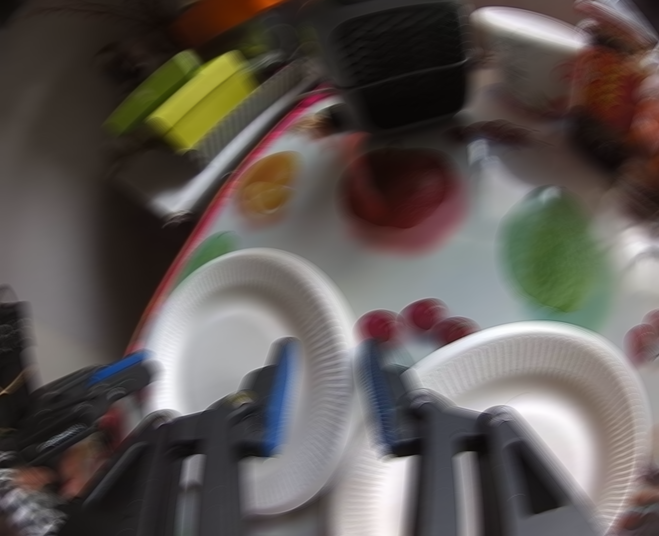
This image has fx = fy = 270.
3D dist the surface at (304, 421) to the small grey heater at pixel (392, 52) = 0.227 metres
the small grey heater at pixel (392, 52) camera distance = 0.130 metres
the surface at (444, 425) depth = 0.061 metres
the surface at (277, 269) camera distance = 0.162 metres
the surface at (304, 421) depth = 0.127 metres
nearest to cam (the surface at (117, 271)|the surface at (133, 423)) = the surface at (133, 423)
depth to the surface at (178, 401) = 0.164 metres
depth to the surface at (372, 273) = 0.160 metres
